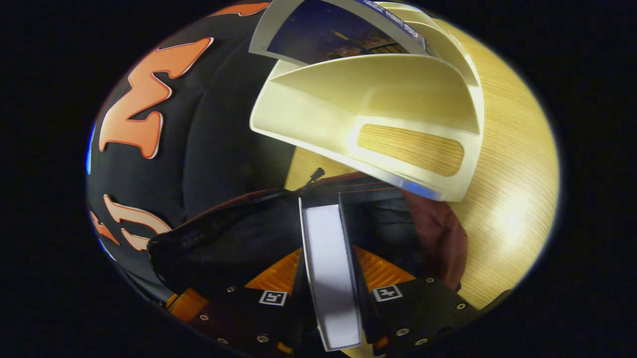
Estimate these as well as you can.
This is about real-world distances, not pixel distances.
As the crow flies, pixel (222, 104) to pixel (193, 168) is 19.7 centimetres.
Pixel (222, 104) is at a depth of 29.8 centimetres.
Depth-wise, of pixel (191, 208) and pixel (335, 109), the nearer is pixel (335, 109).
In this photo, of pixel (357, 271) and pixel (193, 168), the one closer to the camera is pixel (357, 271).
